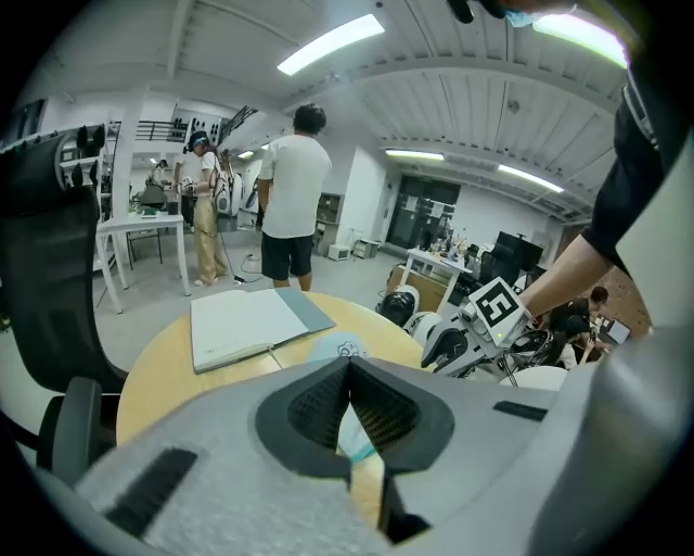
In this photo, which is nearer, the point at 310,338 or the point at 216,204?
the point at 310,338

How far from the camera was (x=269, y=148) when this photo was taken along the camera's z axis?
81.9cm

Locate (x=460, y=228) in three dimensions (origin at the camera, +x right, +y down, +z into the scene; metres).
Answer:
(3.241, -1.355, 4.066)

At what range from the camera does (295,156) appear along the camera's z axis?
85.6 cm

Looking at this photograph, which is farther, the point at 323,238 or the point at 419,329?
the point at 323,238

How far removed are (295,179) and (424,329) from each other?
4.848 feet

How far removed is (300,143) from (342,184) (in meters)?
2.701

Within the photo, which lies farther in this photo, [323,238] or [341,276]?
[323,238]

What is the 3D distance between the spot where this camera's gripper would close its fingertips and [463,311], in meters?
0.224

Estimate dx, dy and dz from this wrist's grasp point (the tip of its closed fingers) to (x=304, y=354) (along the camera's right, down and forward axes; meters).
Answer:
(-0.092, 0.099, 0.182)

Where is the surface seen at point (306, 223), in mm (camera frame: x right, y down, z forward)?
(-302, -385, 1148)

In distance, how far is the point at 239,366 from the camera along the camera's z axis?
0.740 ft

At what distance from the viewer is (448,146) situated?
248.2 cm

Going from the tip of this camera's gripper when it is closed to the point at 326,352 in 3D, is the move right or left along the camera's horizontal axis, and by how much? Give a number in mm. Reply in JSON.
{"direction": "left", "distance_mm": 40}

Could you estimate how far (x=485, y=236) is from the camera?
3680mm

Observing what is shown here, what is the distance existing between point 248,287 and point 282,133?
471.3 cm

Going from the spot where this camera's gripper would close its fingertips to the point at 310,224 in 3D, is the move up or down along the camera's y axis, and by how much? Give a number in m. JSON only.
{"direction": "up", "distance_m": 0.441}

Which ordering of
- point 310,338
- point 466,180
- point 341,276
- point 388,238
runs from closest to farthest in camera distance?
point 310,338
point 341,276
point 466,180
point 388,238

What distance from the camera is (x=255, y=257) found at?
2590 mm

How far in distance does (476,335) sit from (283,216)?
3.752 ft

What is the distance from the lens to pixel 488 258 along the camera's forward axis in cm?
171.7

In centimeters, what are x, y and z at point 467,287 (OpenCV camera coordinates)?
(247.4, 23.8, 291.8)

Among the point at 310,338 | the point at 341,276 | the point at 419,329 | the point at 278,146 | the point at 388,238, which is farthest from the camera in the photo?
the point at 388,238

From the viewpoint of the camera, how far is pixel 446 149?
252.7 centimetres

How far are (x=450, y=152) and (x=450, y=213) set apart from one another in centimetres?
201.6

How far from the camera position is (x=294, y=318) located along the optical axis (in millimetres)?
365

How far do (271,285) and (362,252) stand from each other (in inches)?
100.64
